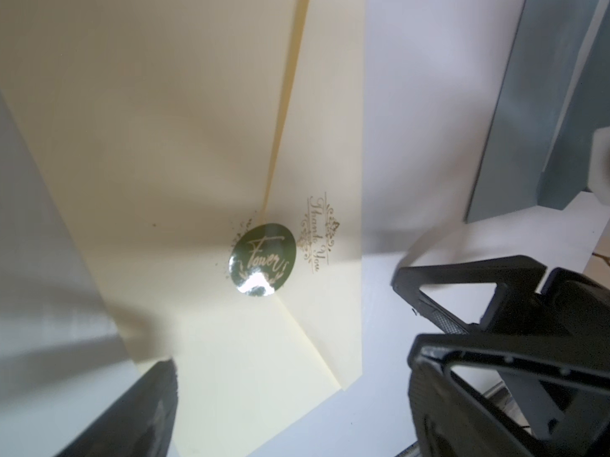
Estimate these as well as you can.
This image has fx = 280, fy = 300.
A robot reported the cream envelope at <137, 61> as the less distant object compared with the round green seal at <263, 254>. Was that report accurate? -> Yes
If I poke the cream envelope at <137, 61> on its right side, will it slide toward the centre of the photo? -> No
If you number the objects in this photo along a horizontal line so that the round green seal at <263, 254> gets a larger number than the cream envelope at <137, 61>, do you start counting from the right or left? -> Left
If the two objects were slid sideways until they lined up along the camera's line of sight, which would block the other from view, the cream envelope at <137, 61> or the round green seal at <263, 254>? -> The cream envelope
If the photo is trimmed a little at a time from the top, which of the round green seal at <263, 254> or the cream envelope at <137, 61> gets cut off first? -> The cream envelope
